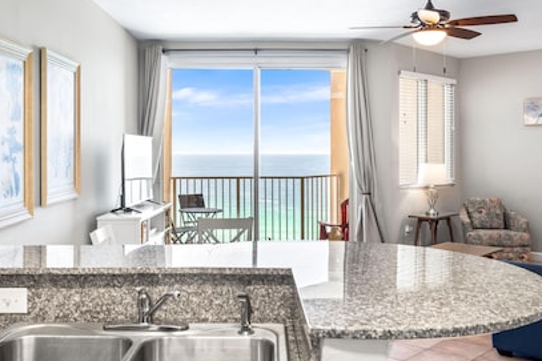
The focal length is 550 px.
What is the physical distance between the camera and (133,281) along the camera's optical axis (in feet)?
5.35

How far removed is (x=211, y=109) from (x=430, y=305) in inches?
238

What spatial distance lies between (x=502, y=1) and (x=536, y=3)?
0.33 meters

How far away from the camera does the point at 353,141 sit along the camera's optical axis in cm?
655

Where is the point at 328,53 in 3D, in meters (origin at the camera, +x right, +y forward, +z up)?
(0.68, 6.44, 1.51)

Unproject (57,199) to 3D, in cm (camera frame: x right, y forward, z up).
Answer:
(-144, 367, -12)

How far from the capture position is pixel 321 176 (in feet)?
23.9

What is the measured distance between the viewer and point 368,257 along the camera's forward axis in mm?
1869

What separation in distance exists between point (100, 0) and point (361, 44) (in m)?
3.16

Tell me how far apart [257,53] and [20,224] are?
393 centimetres

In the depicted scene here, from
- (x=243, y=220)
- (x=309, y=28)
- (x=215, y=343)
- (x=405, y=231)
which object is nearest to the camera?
(x=215, y=343)

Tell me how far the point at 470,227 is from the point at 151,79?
14.0 ft

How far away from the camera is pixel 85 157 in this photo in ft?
14.3

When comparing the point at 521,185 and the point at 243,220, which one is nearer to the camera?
the point at 243,220

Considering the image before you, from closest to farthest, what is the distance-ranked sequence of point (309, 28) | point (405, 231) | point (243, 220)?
point (243, 220) → point (309, 28) → point (405, 231)

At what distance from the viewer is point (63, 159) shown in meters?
3.79

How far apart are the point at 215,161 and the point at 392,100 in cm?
235

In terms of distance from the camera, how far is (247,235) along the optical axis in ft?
17.4

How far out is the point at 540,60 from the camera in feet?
22.7

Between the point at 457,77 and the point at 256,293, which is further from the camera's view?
the point at 457,77

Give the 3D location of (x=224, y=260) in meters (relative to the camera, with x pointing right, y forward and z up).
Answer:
(-0.15, 1.73, -0.25)

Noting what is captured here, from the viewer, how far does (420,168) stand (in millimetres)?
6610
